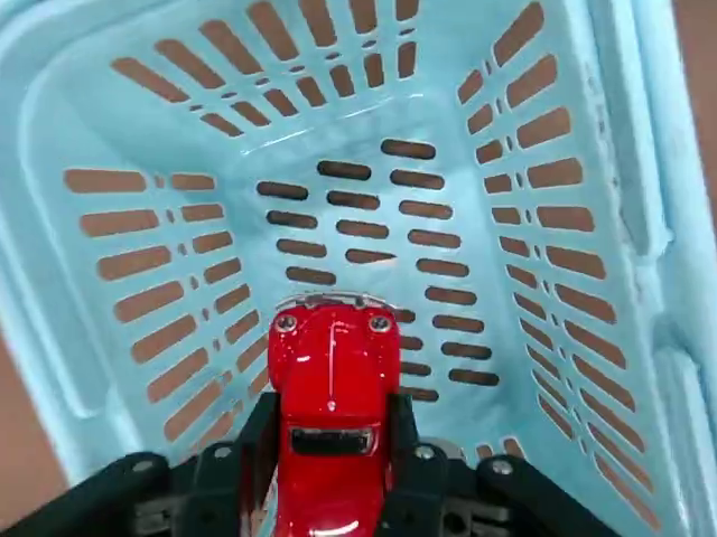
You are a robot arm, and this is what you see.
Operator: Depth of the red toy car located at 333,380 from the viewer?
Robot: Around 131 millimetres.
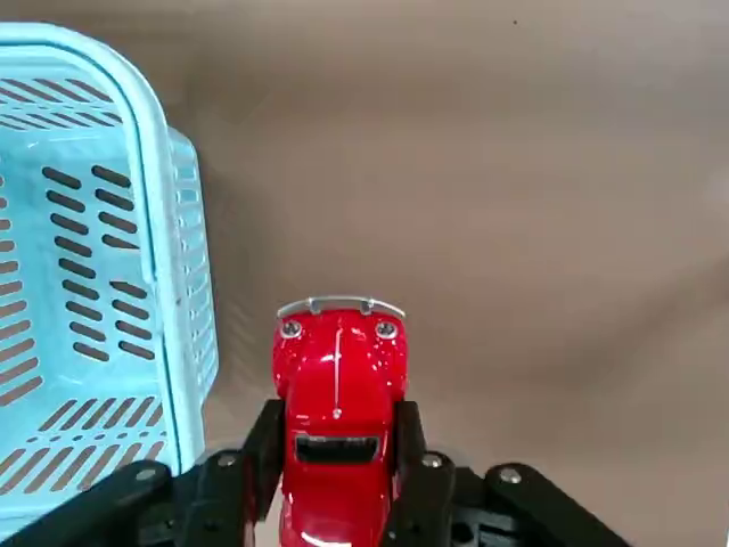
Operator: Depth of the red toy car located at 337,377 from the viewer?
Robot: Around 131 millimetres.
